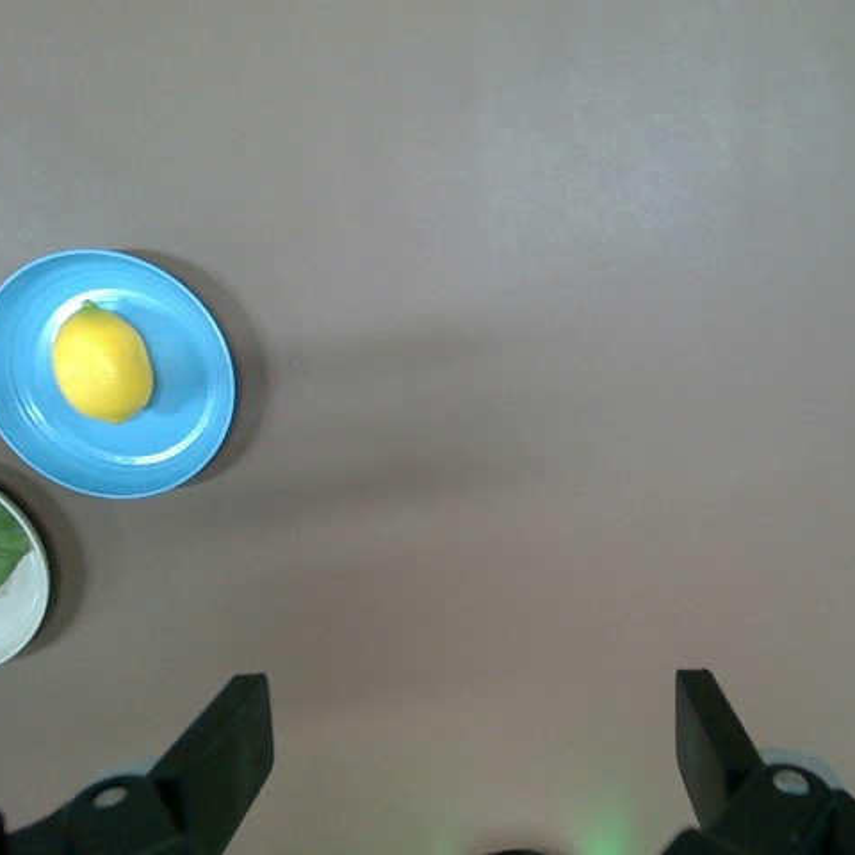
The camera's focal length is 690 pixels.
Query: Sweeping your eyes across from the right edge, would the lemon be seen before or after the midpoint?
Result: after
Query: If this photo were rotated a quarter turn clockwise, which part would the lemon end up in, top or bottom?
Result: top
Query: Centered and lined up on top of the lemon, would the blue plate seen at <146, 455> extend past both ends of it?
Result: yes
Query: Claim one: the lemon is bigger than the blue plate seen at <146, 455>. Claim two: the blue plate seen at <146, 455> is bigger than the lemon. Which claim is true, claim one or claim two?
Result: claim two
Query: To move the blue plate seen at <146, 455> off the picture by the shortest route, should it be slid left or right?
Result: left
